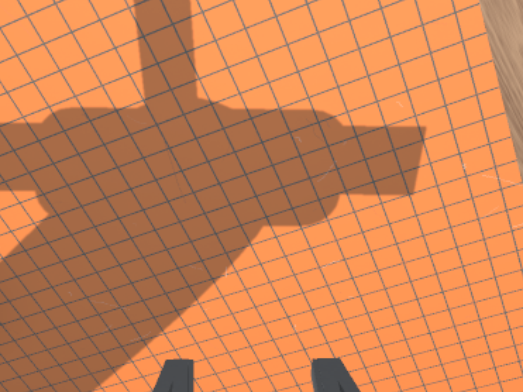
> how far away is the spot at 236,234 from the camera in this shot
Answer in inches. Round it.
The depth is 11 inches.
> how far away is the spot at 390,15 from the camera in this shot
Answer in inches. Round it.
The depth is 9 inches.
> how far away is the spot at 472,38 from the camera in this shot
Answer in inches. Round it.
The depth is 9 inches.
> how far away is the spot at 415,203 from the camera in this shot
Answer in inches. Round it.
The depth is 11 inches.
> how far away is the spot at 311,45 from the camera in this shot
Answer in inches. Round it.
The depth is 9 inches.
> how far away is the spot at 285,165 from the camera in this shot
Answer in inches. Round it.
The depth is 10 inches.
